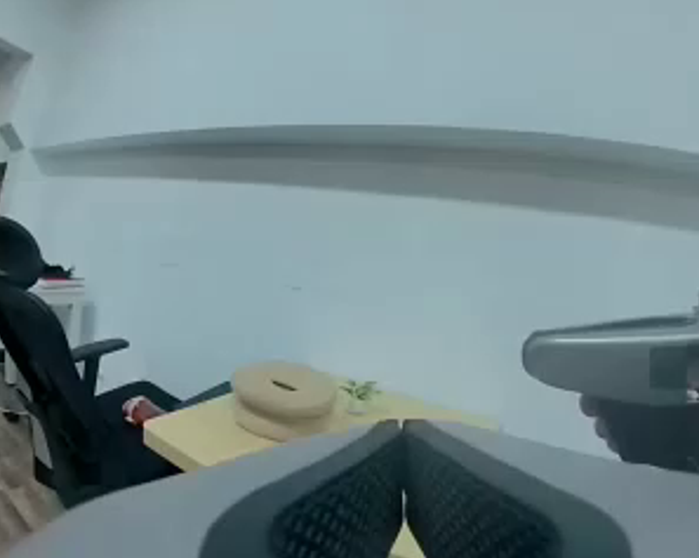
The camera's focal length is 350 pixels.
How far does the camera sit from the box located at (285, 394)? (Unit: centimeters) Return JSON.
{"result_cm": 69.7}
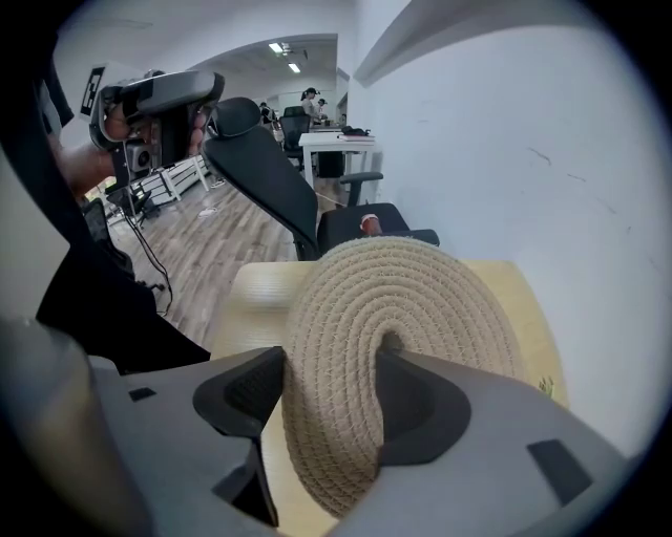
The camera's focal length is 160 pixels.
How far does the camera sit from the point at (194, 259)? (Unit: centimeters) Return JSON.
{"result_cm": 125.9}
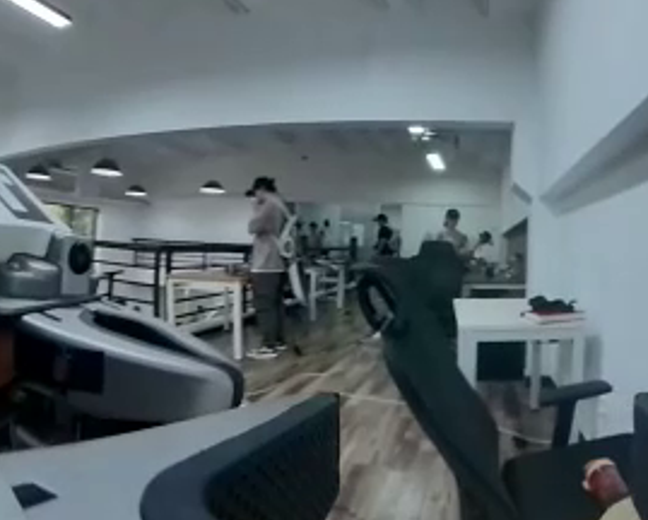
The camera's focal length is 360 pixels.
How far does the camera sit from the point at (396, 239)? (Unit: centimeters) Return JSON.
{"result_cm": 420.4}
